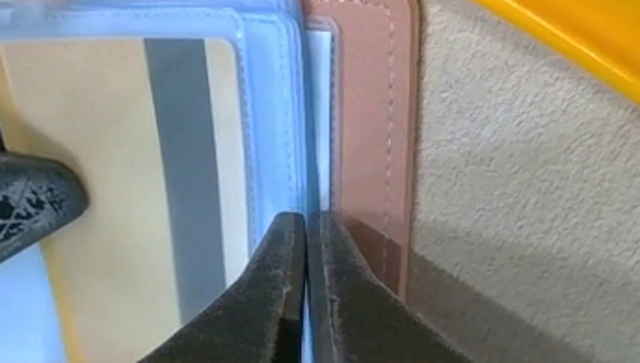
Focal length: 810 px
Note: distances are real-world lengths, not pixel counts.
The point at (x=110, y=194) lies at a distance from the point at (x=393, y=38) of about 7 cm.
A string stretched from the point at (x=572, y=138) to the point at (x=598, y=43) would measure 4 cm.
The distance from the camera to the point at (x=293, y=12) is 14 cm.
